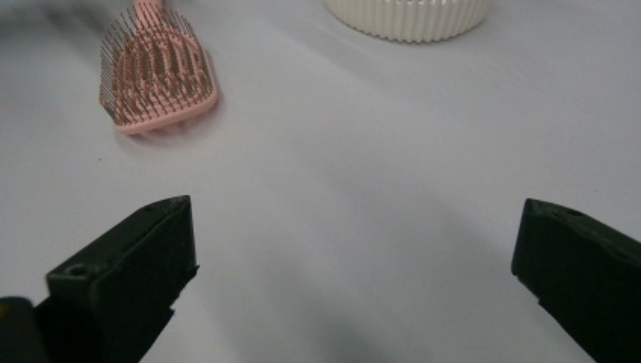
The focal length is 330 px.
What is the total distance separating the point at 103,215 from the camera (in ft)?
0.605

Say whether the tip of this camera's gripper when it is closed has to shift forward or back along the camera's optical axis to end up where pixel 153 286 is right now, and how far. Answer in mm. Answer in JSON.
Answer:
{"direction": "back", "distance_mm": 43}

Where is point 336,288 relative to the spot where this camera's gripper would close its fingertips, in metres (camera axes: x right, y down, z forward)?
(-0.001, 0.043, 0.039)

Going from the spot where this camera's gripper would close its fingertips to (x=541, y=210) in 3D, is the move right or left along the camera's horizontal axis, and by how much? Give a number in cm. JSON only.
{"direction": "right", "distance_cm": 4.3}

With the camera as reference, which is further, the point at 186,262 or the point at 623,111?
the point at 623,111

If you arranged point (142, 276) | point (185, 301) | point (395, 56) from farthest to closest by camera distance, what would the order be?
point (395, 56) > point (185, 301) > point (142, 276)

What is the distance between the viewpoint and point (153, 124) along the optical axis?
0.217 metres

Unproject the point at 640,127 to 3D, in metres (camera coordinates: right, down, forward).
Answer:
(0.188, -0.031, 0.192)

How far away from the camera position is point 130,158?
209 millimetres

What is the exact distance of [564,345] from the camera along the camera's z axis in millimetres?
130

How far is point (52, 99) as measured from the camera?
0.252m

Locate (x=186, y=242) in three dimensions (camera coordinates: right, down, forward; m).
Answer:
(-0.033, 0.015, 0.081)

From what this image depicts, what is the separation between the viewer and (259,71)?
251 mm

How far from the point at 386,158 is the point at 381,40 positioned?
0.123 m

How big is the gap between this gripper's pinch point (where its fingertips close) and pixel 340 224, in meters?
0.060

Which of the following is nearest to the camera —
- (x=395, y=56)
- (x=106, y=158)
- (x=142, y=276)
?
(x=142, y=276)

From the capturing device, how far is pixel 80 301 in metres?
0.055

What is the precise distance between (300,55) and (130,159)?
145 mm

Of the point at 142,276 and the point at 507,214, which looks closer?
the point at 142,276

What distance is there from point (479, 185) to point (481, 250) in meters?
0.039

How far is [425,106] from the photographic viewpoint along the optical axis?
216 millimetres

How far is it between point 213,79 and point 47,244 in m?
0.148

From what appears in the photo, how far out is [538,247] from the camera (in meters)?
0.078

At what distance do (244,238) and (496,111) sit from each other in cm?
17.4

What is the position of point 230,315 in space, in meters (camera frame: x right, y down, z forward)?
(-0.040, 0.060, 0.147)

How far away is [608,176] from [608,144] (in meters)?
0.025

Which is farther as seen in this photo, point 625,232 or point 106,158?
point 106,158
